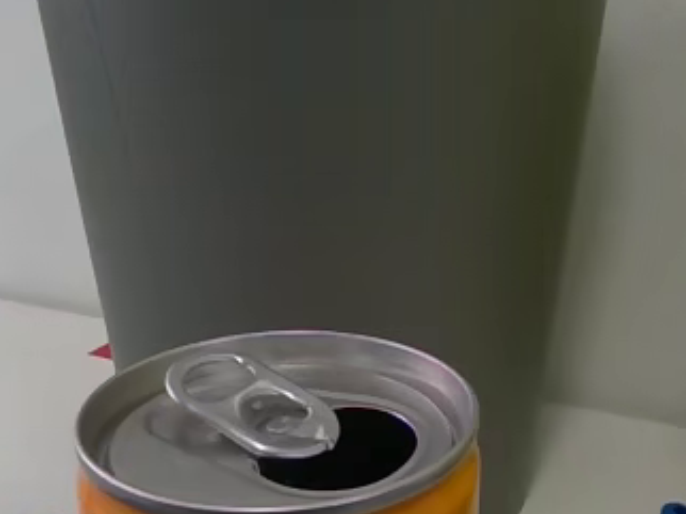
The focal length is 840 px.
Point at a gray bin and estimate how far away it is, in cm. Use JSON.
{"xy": [354, 62], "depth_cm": 21.9}
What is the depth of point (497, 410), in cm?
29.0
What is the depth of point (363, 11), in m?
0.214
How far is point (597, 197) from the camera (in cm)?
38.6
